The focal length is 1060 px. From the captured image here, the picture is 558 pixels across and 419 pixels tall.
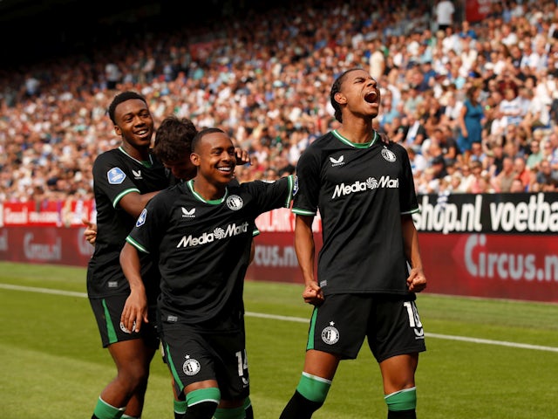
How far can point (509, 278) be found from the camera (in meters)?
15.7

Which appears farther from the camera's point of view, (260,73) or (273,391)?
(260,73)

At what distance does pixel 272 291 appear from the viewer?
1880 cm

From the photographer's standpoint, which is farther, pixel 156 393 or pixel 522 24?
pixel 522 24

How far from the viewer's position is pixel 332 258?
5.91 meters

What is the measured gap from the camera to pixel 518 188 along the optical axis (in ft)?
56.2

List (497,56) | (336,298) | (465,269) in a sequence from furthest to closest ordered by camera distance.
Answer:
(497,56) → (465,269) → (336,298)

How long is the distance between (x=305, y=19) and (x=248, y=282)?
1180cm

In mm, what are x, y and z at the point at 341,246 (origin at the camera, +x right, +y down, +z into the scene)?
(346, 206, 5879)

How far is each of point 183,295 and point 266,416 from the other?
2734mm

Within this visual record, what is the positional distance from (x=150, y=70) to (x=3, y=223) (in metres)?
9.41

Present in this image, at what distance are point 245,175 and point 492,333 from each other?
41.7 ft

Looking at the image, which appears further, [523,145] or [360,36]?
[360,36]

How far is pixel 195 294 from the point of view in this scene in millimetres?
5875

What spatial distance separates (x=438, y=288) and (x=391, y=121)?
244 inches

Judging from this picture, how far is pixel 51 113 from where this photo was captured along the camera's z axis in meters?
39.3

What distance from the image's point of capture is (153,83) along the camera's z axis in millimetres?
35688

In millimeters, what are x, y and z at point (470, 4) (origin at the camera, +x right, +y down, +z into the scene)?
(4326, -4622, 23953)

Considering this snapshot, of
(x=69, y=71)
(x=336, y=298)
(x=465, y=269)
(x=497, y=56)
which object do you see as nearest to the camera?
(x=336, y=298)

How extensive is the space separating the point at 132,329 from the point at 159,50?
31.9 metres

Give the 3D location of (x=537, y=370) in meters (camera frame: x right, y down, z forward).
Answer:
(2.51, 1.56, 10.30)

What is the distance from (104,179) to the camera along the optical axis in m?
6.47

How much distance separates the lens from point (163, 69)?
36.1 m
